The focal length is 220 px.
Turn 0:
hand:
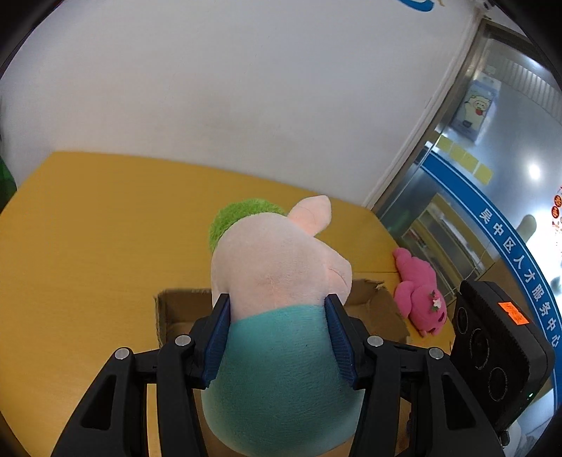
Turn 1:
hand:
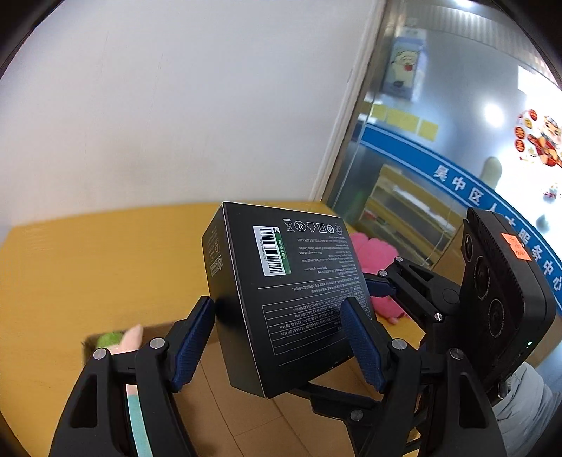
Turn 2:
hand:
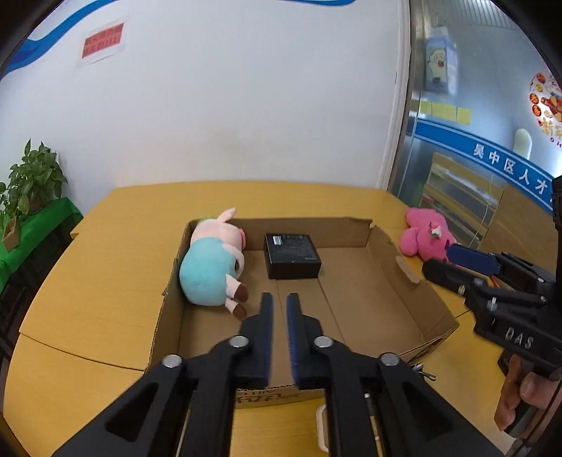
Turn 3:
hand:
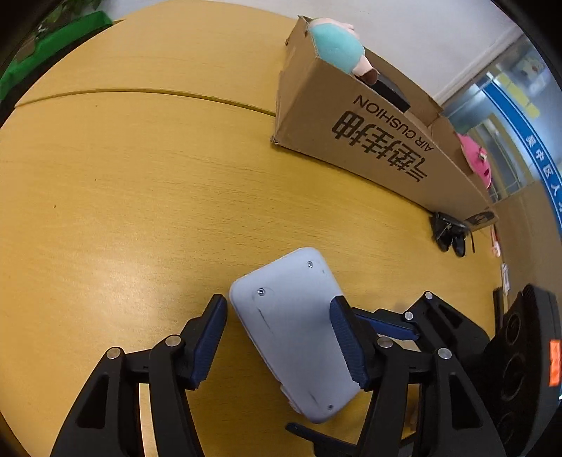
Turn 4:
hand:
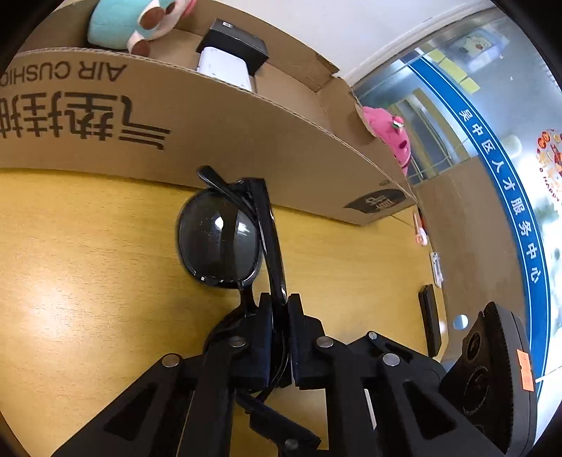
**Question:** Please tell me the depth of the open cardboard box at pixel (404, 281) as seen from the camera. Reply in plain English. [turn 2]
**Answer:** 39.4 centimetres from the camera.

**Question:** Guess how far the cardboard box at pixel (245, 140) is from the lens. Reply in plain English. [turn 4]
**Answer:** About 10.6 centimetres.

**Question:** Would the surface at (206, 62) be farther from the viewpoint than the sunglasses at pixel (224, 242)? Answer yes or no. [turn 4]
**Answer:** yes

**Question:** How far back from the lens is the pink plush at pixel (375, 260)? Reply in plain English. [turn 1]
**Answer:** Somewhere near 51.0 centimetres.

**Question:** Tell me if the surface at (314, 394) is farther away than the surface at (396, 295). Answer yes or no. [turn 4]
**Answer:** no

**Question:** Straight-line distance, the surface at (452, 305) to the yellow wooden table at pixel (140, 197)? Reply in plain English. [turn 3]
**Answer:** roughly 37.2 centimetres

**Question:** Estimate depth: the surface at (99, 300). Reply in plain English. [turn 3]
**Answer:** Around 9.3 centimetres.

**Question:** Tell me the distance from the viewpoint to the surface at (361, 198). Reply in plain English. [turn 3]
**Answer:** Maybe 20.0 centimetres.

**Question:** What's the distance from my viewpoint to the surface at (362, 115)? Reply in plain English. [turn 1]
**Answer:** Around 74.8 centimetres.

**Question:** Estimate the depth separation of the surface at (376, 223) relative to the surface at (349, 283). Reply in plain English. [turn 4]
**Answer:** About 10.3 centimetres further away.

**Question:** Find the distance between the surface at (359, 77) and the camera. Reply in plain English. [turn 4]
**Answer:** I'd estimate 77.1 centimetres.

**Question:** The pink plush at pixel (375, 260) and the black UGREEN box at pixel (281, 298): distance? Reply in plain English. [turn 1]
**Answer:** It comes to 47.1 centimetres.

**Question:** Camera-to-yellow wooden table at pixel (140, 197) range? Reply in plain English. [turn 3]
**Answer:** It's 12.3 centimetres away.

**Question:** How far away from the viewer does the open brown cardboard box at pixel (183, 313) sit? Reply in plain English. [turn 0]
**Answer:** The camera is 27.7 centimetres from the open brown cardboard box at pixel (183, 313).

